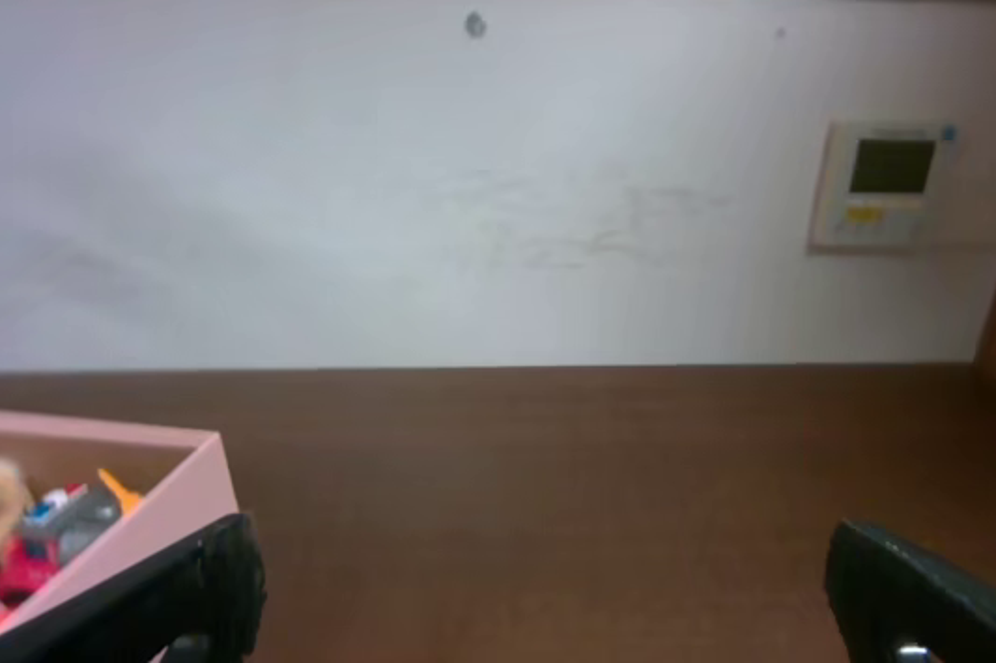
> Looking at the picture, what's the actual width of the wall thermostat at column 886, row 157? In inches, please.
About 4.8 in
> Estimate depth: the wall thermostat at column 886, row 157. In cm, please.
About 58.5 cm
